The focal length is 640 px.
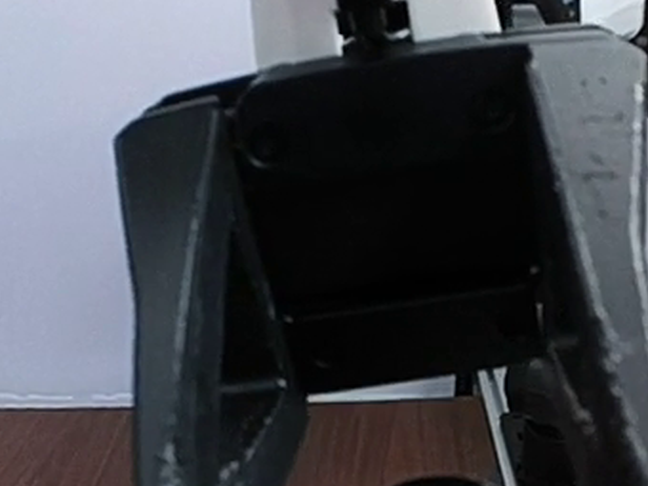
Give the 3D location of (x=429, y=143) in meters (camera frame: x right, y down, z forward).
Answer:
(0.018, -0.017, 0.107)

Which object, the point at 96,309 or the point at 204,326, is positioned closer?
the point at 204,326

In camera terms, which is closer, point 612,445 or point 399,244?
point 612,445

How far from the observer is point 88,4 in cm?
64.1

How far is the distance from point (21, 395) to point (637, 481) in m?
0.890

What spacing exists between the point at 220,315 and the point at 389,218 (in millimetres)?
45

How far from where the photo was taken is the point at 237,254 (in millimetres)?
105

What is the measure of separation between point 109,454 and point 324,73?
62.1cm

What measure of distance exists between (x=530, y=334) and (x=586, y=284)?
0.060 m

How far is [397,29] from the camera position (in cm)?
11.9

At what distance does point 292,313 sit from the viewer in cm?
12.4

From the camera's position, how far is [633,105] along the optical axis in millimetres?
82

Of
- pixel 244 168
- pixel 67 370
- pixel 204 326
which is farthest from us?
pixel 67 370

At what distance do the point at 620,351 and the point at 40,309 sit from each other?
810mm

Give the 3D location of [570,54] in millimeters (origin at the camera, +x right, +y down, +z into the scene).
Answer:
(37, -31, 92)

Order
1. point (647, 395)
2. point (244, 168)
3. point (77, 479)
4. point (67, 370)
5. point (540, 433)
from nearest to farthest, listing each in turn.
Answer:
point (647, 395)
point (244, 168)
point (540, 433)
point (77, 479)
point (67, 370)

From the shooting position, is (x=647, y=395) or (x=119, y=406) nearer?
(x=647, y=395)

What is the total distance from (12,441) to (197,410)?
71.7 cm

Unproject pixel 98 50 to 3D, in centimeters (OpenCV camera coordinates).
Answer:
(-24.8, -21.2, 65.6)

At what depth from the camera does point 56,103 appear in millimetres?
678

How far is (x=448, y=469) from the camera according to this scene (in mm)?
563

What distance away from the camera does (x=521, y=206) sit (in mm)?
114

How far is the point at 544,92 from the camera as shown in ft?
0.285
